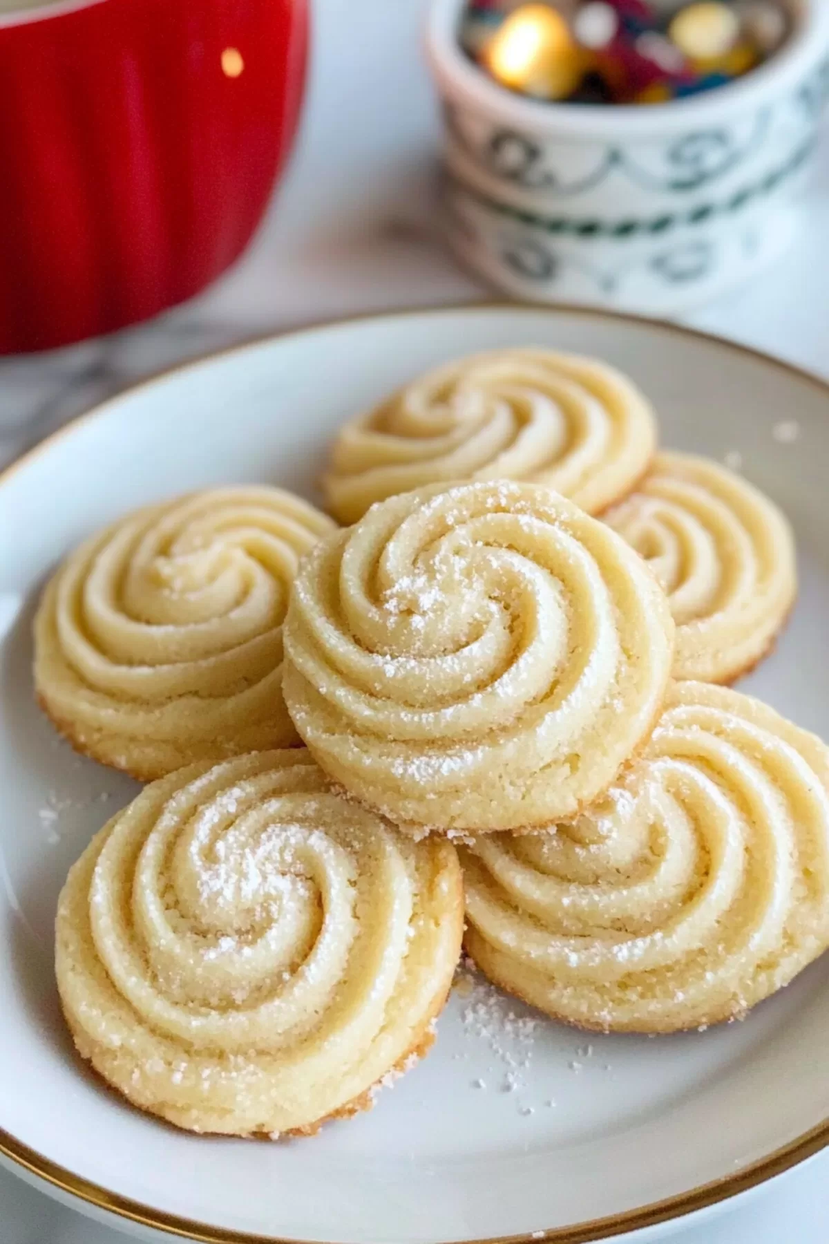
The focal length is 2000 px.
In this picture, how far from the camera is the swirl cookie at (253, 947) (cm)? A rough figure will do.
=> 28 cm
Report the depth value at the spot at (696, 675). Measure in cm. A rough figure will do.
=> 32 cm
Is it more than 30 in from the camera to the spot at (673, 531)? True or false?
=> false
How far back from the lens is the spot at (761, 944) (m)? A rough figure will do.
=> 0.28 m
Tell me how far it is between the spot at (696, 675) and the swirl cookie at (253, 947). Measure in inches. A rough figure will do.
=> 3 in
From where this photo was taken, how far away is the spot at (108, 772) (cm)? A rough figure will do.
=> 33 cm
